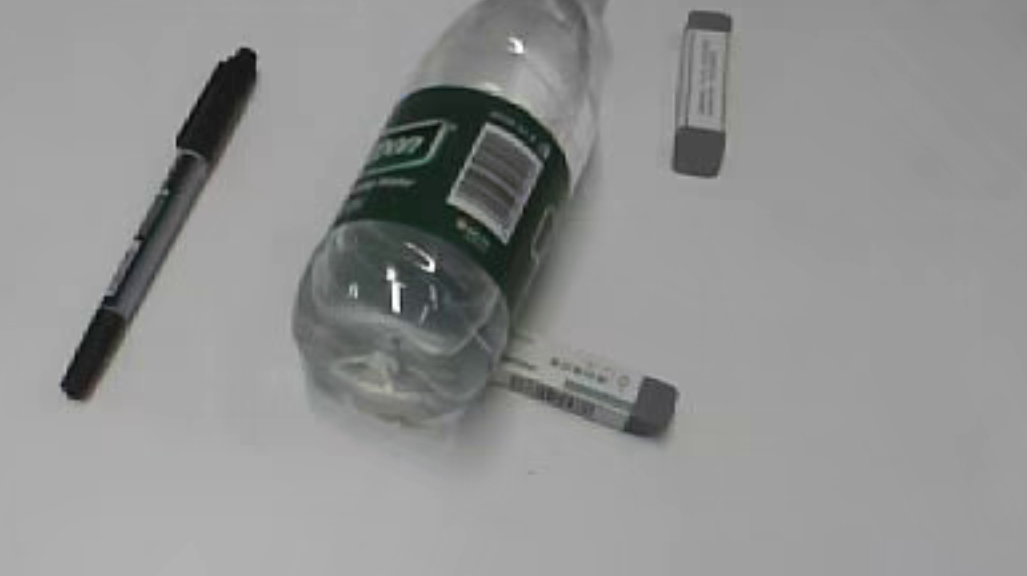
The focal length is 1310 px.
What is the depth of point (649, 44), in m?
0.458
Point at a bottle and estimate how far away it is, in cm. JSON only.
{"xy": [457, 233], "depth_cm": 34.6}
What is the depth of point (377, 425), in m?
0.381
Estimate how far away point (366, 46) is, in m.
0.454
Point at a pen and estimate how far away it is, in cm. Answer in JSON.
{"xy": [161, 217], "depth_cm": 40.6}
